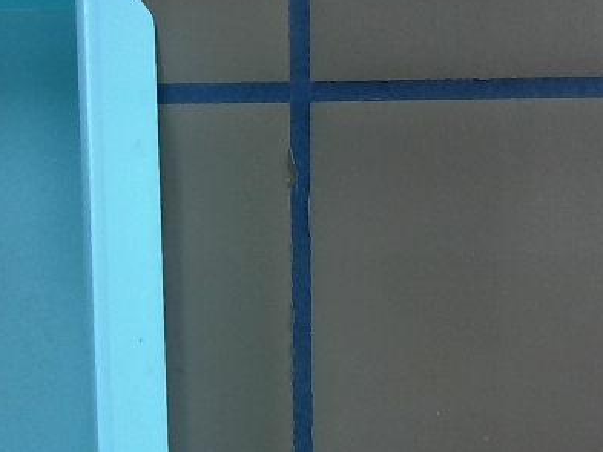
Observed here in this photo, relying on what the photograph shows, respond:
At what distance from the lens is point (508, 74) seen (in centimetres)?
34.2

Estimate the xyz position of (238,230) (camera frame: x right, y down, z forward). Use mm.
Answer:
(-31, 2, 362)

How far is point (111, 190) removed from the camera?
0.280 meters

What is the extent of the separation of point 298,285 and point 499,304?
0.332 ft

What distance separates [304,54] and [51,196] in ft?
0.477

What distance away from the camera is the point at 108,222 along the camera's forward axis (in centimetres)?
27.7

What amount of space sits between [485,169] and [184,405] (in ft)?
0.635

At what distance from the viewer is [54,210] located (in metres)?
0.368

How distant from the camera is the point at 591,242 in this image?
0.341 m

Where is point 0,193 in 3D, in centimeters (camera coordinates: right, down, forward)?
(-15.0, -1.6, 37.1)

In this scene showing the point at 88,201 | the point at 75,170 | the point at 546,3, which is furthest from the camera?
the point at 75,170

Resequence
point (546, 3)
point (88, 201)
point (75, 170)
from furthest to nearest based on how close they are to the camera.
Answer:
point (75, 170)
point (546, 3)
point (88, 201)

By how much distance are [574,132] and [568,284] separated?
0.075 meters

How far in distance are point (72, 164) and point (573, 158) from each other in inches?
9.80

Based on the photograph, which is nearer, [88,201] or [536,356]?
[88,201]

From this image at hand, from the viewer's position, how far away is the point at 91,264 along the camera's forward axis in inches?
10.20

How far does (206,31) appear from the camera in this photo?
0.359 m

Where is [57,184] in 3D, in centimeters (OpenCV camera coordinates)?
(-12.1, -2.1, 36.8)

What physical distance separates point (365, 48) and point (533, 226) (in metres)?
0.121

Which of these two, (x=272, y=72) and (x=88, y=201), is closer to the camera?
(x=88, y=201)

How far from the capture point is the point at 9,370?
1.225 ft

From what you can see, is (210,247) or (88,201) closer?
(88,201)

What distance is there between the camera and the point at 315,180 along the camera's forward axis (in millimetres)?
356
